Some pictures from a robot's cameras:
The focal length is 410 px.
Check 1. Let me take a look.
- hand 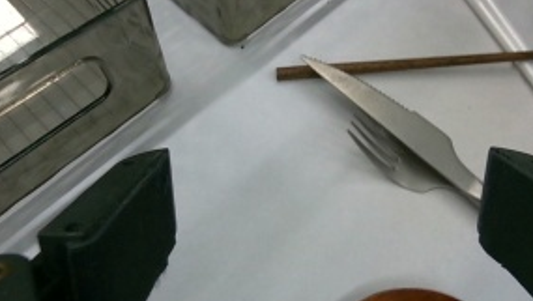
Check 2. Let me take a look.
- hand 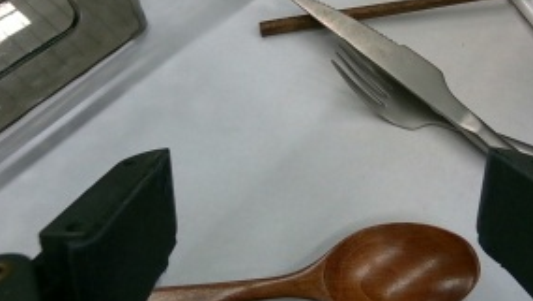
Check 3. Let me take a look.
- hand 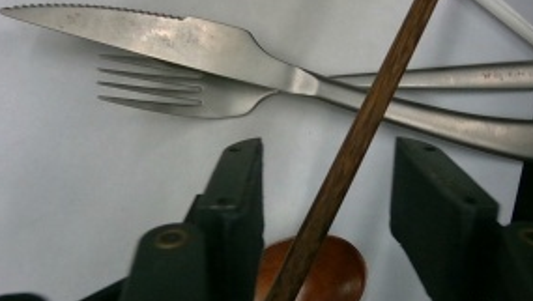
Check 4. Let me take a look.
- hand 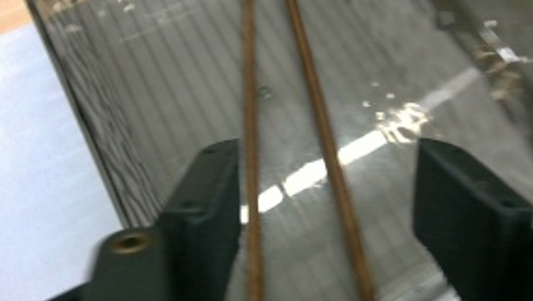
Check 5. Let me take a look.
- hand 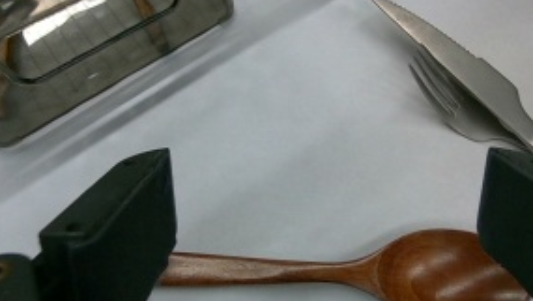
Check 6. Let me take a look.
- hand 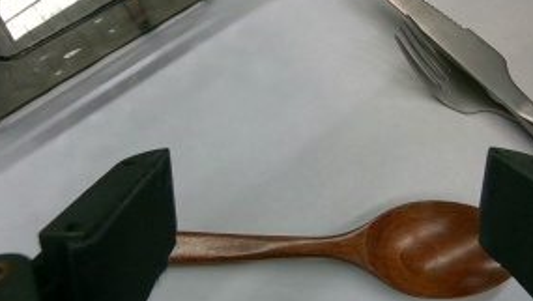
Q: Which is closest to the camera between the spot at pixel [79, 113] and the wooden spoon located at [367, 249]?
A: The wooden spoon located at [367, 249] is closer to the camera.
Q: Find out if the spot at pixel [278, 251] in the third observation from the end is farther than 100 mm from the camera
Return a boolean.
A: True
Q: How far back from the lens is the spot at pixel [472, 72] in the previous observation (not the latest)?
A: It's about 206 mm away.
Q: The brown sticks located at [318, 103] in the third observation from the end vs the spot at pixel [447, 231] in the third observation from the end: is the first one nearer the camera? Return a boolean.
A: False
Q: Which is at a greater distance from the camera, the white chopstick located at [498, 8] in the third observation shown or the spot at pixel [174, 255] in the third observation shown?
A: The white chopstick located at [498, 8] in the third observation shown is deeper.
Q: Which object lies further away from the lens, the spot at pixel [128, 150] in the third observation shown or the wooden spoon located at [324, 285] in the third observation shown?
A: The spot at pixel [128, 150] in the third observation shown.
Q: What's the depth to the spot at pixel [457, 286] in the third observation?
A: 72 mm from the camera.
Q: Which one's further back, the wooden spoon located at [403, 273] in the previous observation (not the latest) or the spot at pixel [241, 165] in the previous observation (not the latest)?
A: I'd go with the spot at pixel [241, 165] in the previous observation (not the latest).
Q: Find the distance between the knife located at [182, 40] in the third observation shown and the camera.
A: It's about 162 mm away.
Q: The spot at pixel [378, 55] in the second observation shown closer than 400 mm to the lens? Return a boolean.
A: True
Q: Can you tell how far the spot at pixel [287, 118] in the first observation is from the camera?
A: Its depth is about 241 mm.
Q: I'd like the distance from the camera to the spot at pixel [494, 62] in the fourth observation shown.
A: The depth is 176 mm.
